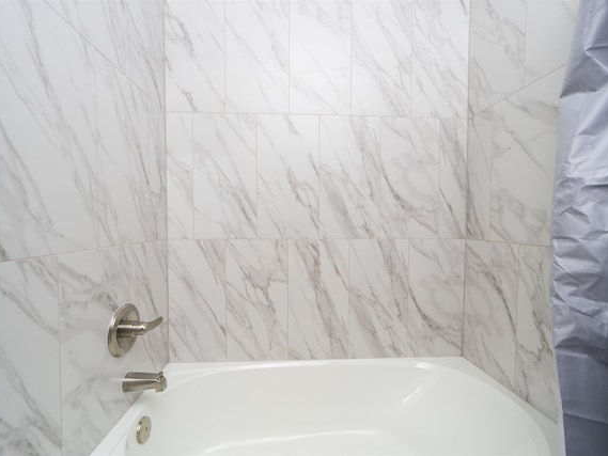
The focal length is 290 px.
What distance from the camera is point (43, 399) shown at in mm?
578

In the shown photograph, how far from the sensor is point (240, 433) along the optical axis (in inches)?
46.2

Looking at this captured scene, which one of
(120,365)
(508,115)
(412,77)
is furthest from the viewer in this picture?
(412,77)

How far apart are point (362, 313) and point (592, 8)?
1099mm

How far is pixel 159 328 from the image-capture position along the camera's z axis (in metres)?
1.14

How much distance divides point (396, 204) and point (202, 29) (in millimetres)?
1104

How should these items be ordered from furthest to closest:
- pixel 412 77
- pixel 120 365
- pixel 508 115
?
pixel 412 77, pixel 508 115, pixel 120 365

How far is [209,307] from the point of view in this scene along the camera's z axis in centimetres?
122

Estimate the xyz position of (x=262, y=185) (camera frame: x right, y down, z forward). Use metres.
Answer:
(-0.18, -0.18, 1.23)

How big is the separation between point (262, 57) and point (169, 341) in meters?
1.27

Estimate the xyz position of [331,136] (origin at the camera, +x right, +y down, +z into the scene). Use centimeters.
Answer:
(12, -39, 125)

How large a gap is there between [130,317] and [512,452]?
1.22 metres

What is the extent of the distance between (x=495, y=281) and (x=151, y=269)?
130 centimetres

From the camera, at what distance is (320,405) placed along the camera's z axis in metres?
1.22

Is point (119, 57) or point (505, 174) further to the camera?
point (505, 174)

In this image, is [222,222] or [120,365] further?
[222,222]

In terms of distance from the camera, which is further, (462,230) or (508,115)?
(462,230)

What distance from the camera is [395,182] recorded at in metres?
1.28

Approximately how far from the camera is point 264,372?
3.95 feet

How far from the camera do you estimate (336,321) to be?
127cm

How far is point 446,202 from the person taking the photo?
1303 millimetres

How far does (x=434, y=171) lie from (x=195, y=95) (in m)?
1.08

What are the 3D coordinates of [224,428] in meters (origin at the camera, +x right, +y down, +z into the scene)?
(-0.32, 0.81, 1.16)
